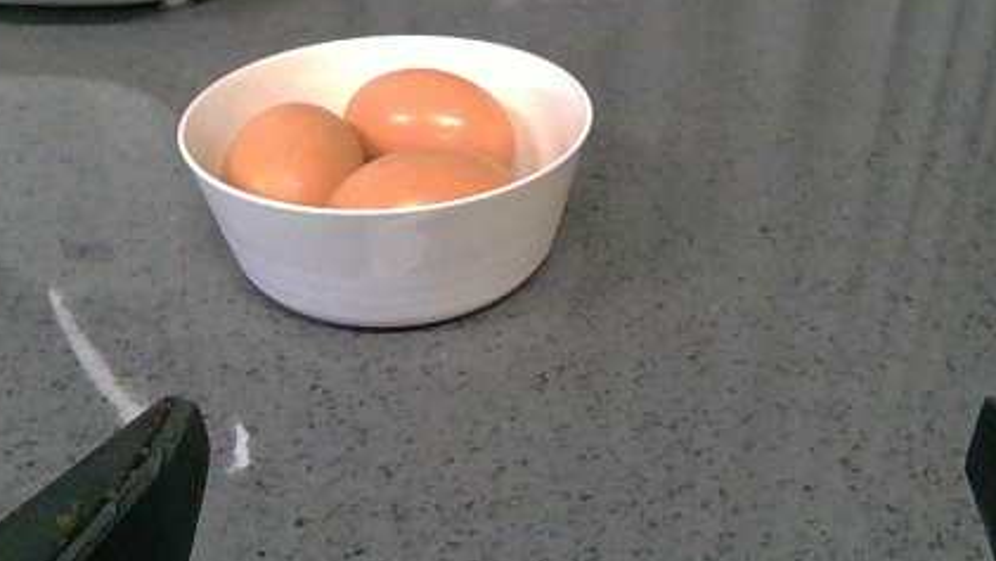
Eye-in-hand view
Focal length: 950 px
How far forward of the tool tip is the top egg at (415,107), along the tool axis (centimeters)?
~19.4 cm
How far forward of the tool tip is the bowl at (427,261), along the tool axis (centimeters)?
~12.2 cm
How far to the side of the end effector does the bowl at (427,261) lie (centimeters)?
left 2.5 cm
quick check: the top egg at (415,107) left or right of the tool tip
left
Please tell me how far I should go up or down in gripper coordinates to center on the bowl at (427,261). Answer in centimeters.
down 5.9 cm
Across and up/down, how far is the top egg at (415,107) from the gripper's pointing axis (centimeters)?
left 3.3 cm / down 4.9 cm
